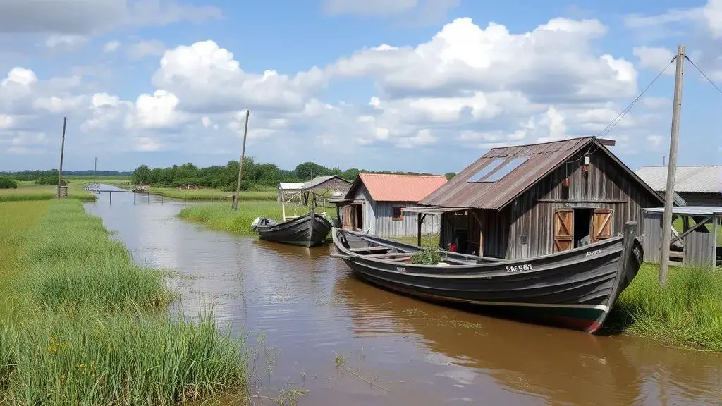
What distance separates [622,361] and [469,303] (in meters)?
4.31

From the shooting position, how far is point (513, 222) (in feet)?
58.6

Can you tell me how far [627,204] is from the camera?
761 inches

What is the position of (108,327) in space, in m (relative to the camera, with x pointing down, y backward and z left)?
(1.80, -8.16, 3.64)

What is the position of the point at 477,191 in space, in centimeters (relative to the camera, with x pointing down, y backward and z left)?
(-40, -1917, -396)

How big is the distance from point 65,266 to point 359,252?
9607mm

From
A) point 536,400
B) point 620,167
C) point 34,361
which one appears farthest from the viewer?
point 620,167

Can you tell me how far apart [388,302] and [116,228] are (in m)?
26.7

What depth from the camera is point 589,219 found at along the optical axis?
19.5 metres

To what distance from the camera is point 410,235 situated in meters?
29.0

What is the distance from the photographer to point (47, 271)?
1283 cm

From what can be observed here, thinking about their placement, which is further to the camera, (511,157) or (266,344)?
(511,157)

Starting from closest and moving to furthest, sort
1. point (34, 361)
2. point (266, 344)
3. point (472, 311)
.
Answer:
point (34, 361) → point (266, 344) → point (472, 311)

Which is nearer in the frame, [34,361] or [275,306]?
[34,361]

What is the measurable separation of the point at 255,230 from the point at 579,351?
2485cm

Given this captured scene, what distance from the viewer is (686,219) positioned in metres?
18.3

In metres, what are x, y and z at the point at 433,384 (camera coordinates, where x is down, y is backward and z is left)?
(3.08, -9.57, -1.24)

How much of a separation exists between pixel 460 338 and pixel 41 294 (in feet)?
29.3

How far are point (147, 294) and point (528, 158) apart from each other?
1323 centimetres

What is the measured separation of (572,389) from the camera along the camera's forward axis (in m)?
9.41

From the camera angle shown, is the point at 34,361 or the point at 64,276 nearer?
the point at 34,361

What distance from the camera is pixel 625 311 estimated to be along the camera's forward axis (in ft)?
40.1

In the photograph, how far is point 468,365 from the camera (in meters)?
10.6
